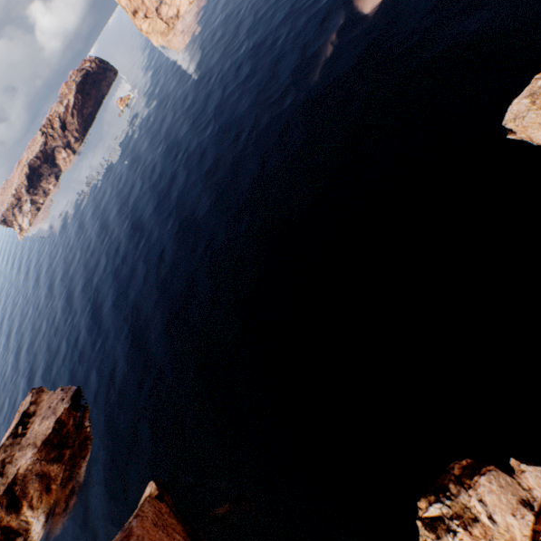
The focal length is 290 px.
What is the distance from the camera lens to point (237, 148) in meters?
47.0

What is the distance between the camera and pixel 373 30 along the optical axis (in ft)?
118

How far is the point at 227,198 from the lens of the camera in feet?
143

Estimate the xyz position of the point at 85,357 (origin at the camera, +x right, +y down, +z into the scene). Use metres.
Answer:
(-34.26, 16.14, 54.89)

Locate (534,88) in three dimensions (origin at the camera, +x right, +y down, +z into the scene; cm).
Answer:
(1885, -1302, 2014)

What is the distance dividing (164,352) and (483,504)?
3566cm

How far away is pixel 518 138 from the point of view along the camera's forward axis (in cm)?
2120

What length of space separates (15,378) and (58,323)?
70.8 feet

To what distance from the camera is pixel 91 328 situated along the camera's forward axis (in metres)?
57.7

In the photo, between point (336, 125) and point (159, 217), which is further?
point (159, 217)

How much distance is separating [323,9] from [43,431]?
80.0 m

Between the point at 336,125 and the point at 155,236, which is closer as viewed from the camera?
the point at 336,125

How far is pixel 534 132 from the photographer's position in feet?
66.3

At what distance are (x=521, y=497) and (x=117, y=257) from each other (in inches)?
2660

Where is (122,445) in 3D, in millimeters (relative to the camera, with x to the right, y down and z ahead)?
(-19198, 22777, 38437)

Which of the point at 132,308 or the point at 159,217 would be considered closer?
the point at 132,308

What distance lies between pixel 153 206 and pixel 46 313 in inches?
1888

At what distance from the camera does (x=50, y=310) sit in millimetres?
78755

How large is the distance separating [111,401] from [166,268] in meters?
21.3

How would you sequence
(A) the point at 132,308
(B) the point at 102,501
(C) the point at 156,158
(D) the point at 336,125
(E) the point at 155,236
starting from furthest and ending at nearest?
(C) the point at 156,158
(E) the point at 155,236
(A) the point at 132,308
(B) the point at 102,501
(D) the point at 336,125

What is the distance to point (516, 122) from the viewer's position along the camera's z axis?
68.6 feet

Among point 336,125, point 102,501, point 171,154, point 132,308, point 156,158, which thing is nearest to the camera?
point 336,125

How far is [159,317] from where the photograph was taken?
43691mm
